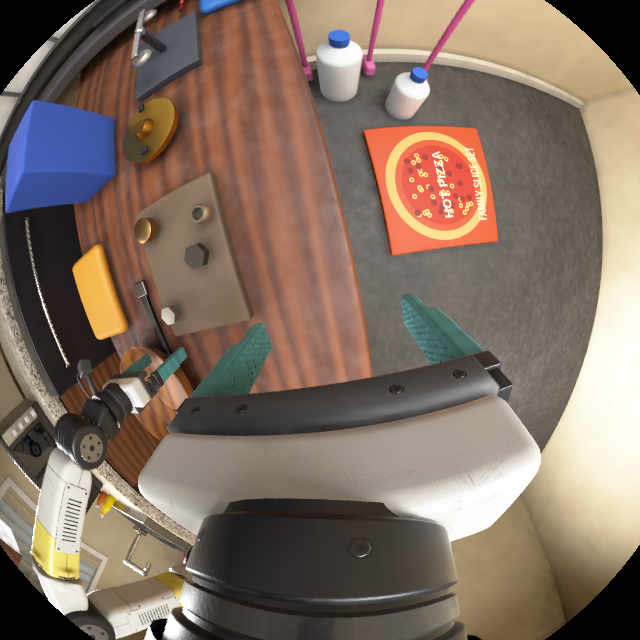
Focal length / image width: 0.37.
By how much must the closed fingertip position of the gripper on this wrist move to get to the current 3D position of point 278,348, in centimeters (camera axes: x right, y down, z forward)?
(-8.7, 5.0, 24.1)

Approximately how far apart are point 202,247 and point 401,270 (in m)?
0.979

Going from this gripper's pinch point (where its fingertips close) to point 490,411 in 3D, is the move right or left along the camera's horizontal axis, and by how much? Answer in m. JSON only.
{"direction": "right", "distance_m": 0.031}

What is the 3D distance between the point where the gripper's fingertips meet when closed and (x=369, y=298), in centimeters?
101.1

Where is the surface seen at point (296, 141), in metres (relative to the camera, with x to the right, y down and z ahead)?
(-0.036, -0.276, 0.290)

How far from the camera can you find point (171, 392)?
0.473 m

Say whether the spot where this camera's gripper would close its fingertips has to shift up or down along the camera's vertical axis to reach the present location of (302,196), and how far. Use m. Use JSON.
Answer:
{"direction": "up", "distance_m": 0.191}

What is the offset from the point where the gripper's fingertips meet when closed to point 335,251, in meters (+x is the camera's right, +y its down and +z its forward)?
(0.013, -0.109, 0.170)

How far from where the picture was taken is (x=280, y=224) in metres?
0.344

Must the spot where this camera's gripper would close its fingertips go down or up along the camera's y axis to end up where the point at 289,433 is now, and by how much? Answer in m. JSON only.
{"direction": "down", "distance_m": 0.030}

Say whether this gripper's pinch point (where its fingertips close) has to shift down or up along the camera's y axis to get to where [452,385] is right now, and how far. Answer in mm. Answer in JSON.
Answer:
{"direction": "down", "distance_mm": 17}

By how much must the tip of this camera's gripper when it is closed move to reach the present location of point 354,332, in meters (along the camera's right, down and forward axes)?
(0.049, 0.020, 0.220)

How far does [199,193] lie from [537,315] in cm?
185.4

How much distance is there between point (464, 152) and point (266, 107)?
41.66 inches

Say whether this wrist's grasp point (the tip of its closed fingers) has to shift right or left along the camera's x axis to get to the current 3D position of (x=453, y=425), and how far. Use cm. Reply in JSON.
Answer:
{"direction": "right", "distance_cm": 2.1}

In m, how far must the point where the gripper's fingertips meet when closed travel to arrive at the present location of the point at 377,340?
1.108

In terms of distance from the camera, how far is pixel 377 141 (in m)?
0.825

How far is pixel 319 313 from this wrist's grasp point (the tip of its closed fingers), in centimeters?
21.1

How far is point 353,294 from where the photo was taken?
380 millimetres

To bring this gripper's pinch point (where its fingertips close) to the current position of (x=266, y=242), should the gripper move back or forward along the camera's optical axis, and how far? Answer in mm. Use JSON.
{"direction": "forward", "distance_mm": 170}
